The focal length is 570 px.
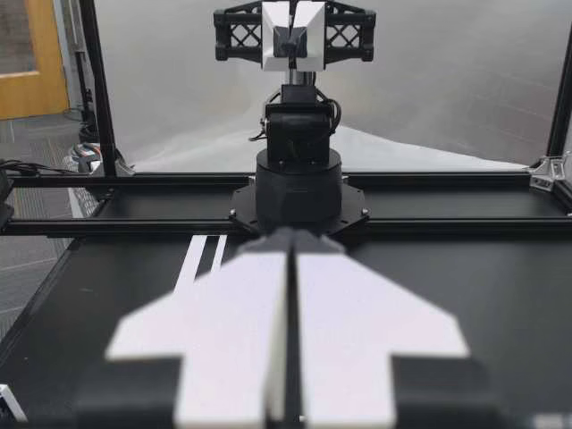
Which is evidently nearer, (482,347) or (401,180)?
(482,347)

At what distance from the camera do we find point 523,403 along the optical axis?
483 mm

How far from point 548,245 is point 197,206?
47.6 centimetres

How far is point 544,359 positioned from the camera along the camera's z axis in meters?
0.529

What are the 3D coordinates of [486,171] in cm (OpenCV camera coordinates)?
(33.6, -8.6, 94.2)

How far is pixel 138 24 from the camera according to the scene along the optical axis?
0.922 m

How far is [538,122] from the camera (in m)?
0.989

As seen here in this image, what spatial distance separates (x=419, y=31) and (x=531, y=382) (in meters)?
0.653

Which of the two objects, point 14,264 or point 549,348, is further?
point 14,264

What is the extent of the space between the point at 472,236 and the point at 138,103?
59.5 centimetres

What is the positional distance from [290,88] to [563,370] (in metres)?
0.381

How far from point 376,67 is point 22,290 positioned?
118.5 centimetres

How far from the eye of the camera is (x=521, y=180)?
0.877m

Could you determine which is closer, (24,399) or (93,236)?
(24,399)

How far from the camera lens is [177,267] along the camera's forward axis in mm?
680

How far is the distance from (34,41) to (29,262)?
1.587 meters

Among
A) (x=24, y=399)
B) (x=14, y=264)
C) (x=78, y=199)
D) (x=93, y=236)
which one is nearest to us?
(x=24, y=399)

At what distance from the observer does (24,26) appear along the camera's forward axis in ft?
9.268

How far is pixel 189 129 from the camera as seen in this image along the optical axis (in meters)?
1.027

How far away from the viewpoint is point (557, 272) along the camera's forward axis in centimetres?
66.0

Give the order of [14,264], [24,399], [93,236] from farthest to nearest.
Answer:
[14,264]
[93,236]
[24,399]

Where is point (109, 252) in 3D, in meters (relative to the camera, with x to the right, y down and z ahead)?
(-0.218, 0.037, 0.715)

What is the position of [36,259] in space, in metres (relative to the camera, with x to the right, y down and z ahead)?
(-0.768, 0.115, 1.767)
